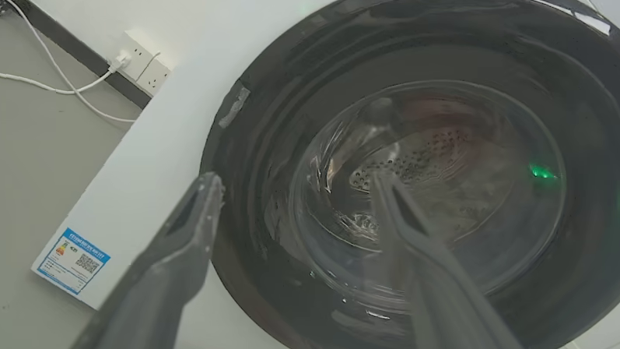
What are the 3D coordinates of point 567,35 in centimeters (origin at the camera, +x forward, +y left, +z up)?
(32.9, -22.8, 12.3)

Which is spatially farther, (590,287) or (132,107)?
(132,107)

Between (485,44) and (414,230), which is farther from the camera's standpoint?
(485,44)

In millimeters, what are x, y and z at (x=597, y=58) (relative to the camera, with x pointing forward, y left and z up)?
(337, -261, 105)

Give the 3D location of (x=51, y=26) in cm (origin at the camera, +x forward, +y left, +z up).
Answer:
(100.3, 71.2, 40.9)

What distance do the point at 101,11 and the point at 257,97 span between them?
0.87m

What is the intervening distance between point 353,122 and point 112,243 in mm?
365

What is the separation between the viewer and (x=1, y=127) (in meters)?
0.73

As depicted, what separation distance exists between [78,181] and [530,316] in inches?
32.34

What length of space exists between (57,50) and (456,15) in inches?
42.58

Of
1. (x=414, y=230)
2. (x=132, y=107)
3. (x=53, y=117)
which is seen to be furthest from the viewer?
(x=132, y=107)

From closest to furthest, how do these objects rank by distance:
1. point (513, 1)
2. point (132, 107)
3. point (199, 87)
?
point (513, 1) → point (199, 87) → point (132, 107)

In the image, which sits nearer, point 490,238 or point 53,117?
point 490,238

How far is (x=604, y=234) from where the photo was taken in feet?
1.37

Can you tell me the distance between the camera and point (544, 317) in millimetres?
474

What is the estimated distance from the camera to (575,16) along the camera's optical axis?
320 millimetres

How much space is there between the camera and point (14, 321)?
1.735 feet

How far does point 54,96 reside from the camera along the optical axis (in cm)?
88.5

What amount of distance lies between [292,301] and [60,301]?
0.38 metres

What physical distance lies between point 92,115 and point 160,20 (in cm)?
30.1

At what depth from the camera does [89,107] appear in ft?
3.10

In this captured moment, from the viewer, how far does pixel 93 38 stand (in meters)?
1.02

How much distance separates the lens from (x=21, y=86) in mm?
836
